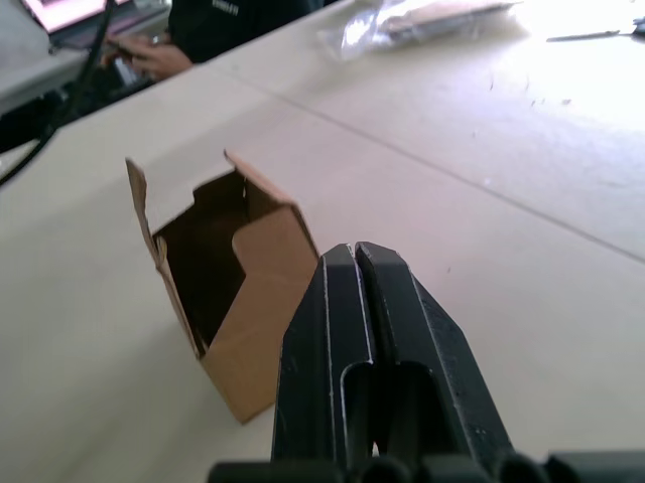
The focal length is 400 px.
**How far off is the spot at (517, 237) from whoever took this picture?
(A) 1945 mm
(B) 253 mm
(C) 985 mm
(D) 499 mm**
B

**Depth check: is the spot at (587, 256) in front of the spot at (360, 15) from the camera's point of view?
(A) No
(B) Yes**
B

**Depth estimate for the spot at (403, 45), please.
(A) 260 mm
(B) 132 mm
(C) 510 mm**
C

**Would the spot at (330, 326) be more than 30 mm from the camera in this shot?
(A) Yes
(B) No**
A

**Is the spot at (557, 111) less than 200 mm from the camera?
(A) Yes
(B) No**
B

**How much distance separates the camera from the spot at (623, 275)?
(A) 655 mm
(B) 217 mm
(C) 377 mm**
B

